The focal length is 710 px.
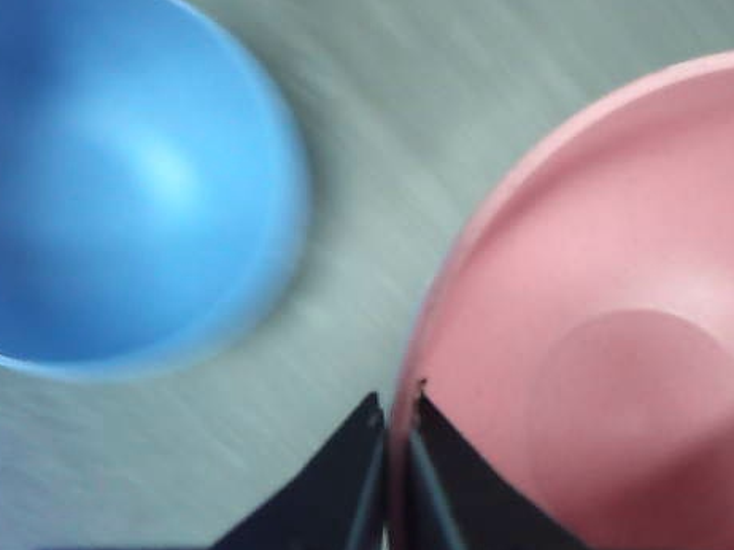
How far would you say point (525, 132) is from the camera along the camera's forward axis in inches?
15.13

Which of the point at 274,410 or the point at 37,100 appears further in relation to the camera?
the point at 274,410

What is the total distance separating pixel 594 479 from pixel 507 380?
1.42 inches

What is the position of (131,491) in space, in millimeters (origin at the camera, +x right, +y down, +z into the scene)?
(-99, 92, 308)

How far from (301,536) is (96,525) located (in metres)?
0.26

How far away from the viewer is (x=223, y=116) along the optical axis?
30.1cm

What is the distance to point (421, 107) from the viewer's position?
0.37m

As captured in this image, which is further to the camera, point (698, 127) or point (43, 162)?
point (43, 162)

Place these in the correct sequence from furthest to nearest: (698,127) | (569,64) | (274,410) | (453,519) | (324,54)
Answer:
(569,64) > (324,54) > (274,410) > (698,127) > (453,519)

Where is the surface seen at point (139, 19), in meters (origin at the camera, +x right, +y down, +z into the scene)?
(-0.087, -0.098, 0.280)

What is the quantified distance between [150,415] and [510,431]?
18.8 cm

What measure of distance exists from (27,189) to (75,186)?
0.062 ft

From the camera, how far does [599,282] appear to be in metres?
0.18

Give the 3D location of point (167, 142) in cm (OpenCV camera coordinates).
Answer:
(-8.7, -5.8, 31.8)

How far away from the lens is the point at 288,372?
33.3 cm

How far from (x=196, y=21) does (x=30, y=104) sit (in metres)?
0.08

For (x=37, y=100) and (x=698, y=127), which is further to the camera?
(x=37, y=100)

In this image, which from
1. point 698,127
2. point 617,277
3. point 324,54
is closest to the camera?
point 698,127

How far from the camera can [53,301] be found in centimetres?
28.1

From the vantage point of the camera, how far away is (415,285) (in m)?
0.35

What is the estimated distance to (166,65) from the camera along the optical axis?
0.30 metres

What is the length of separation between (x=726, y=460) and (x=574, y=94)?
0.26 meters

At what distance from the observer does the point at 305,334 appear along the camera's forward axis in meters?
0.34
